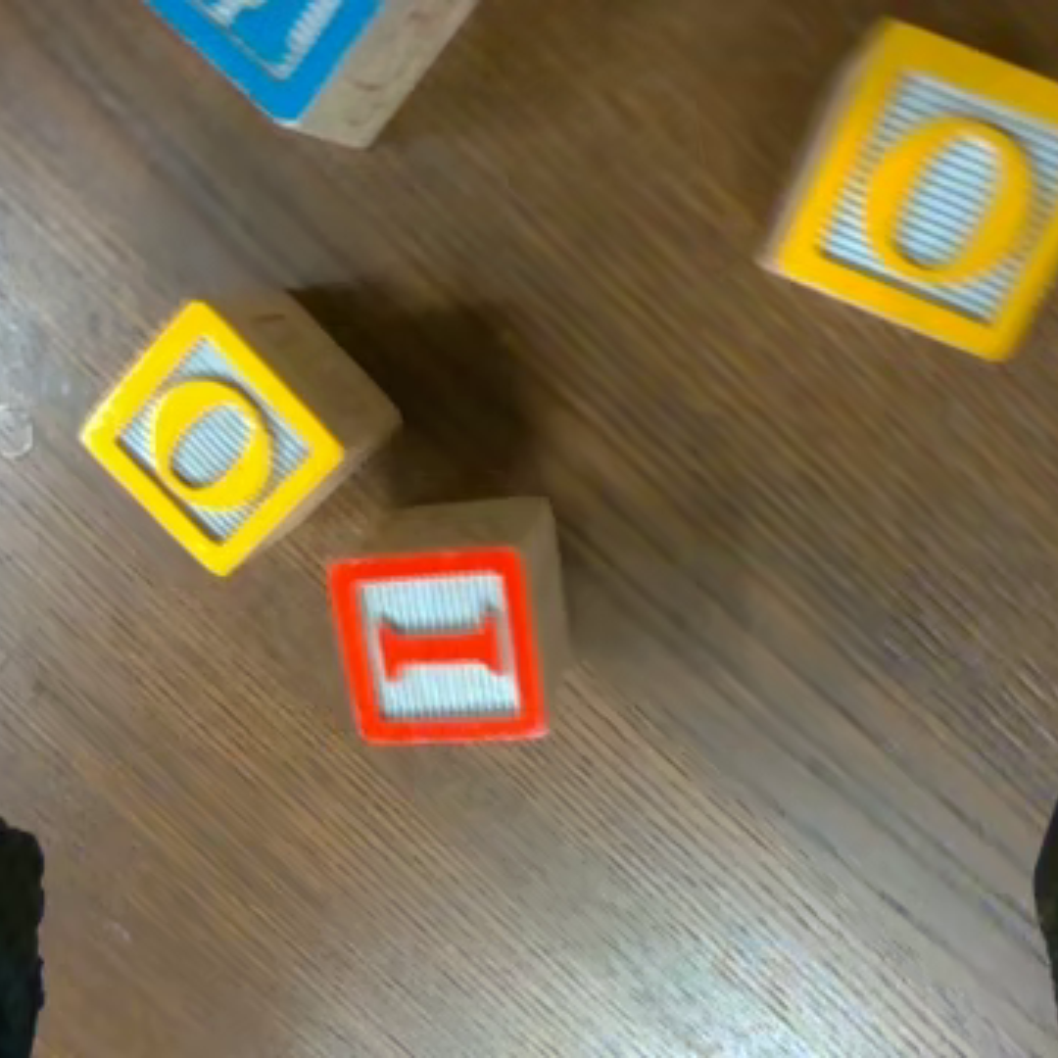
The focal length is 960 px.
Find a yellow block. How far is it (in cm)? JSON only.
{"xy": [962, 160], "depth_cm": 11.1}
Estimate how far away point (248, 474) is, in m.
0.14
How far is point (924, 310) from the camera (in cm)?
11.5
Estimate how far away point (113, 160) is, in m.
0.16
